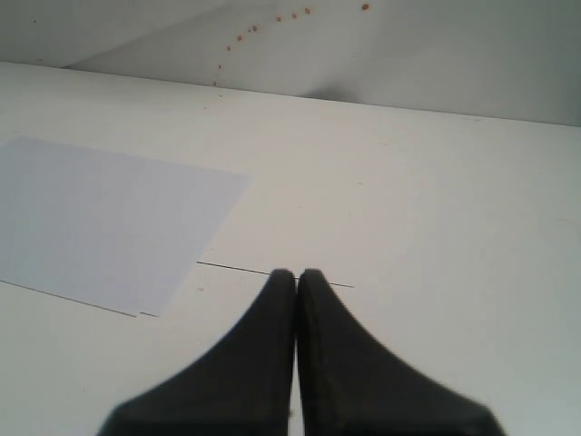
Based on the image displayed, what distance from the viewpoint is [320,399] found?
61 mm

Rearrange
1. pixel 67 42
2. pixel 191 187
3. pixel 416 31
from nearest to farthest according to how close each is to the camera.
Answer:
pixel 191 187 < pixel 416 31 < pixel 67 42

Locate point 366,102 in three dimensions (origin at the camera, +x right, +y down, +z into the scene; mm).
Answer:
(117, -148, 682)

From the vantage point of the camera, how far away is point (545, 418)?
0.288 m

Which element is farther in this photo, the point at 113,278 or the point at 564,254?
the point at 564,254

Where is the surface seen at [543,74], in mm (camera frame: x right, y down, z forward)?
(342, -170, 609)

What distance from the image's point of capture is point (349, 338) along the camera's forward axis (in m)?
0.080

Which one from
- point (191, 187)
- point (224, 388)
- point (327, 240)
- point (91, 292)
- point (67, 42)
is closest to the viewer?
point (224, 388)

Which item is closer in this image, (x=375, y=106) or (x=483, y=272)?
(x=483, y=272)

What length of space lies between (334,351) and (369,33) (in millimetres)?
601

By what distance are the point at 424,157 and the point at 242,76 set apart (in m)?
0.302

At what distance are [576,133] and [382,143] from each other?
29.2 cm

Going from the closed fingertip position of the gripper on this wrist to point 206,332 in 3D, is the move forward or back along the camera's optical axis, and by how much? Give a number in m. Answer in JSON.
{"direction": "forward", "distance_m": 0.209}

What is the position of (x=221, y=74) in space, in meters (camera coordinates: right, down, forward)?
(-0.105, -0.193, 0.688)

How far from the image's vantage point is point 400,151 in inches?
22.64

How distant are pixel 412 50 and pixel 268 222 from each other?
0.345 m

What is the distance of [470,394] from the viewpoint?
0.299 meters

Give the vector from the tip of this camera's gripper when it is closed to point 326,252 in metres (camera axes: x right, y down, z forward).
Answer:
(0.032, 0.015, 0.286)

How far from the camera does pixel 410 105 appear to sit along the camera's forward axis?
2.210 feet

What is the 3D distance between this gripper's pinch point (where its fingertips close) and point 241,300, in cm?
24.3

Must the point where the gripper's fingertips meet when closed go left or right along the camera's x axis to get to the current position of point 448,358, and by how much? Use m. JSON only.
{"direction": "right", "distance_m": 0.112}

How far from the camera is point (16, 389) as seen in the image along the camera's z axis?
0.288 meters

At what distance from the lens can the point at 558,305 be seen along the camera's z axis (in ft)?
1.208

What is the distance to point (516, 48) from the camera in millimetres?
593

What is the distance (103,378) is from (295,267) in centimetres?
16.8

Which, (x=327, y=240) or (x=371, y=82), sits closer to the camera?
(x=327, y=240)

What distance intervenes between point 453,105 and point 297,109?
0.753ft
